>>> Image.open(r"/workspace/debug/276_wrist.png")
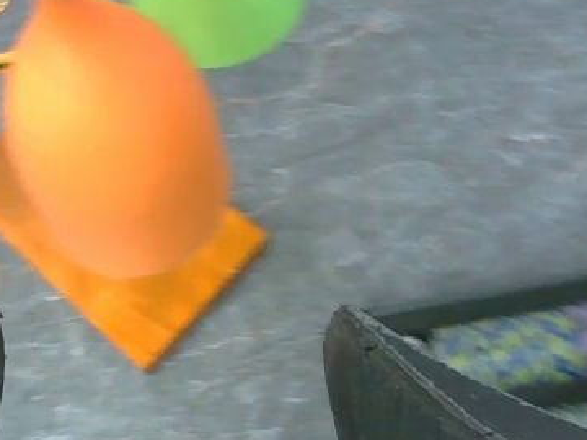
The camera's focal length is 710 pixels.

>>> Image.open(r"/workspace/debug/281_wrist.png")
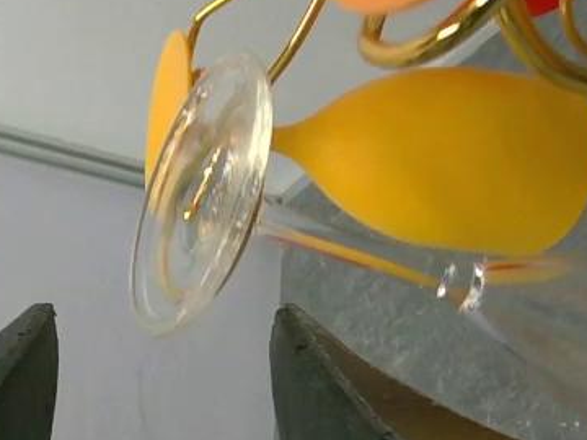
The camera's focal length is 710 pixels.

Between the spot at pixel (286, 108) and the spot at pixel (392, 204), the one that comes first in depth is the spot at pixel (392, 204).
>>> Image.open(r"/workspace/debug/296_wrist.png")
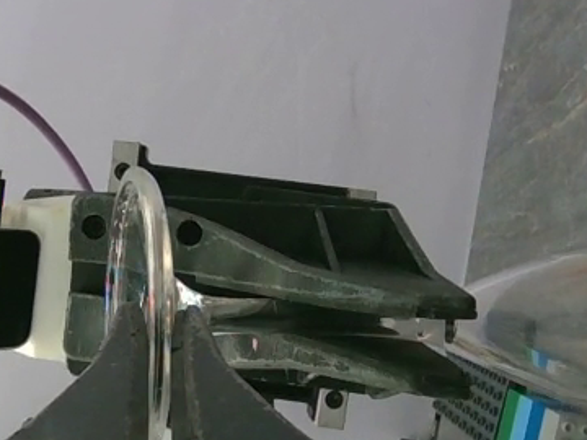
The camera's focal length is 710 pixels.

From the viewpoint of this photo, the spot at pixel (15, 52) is 82.1 cm away.
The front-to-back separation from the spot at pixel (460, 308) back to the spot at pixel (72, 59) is 66.2 cm.
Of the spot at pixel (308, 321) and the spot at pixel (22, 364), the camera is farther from the spot at pixel (22, 364).
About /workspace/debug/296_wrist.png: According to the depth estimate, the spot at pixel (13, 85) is 81.9 cm from the camera.
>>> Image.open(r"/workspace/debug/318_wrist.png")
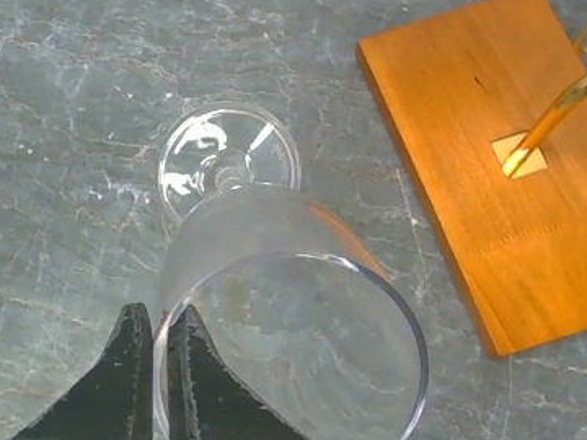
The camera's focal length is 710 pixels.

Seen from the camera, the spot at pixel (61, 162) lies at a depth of 45.2 cm.
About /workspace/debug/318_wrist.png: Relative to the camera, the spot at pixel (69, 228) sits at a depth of 43.6 cm.
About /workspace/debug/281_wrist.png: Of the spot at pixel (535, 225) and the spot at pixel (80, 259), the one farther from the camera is the spot at pixel (80, 259).
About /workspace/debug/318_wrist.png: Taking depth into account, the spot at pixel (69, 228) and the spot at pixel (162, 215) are 6.1 cm apart.
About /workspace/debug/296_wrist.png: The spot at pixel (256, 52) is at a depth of 90.3 cm.
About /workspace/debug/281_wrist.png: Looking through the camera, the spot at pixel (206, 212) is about 17.2 cm away.
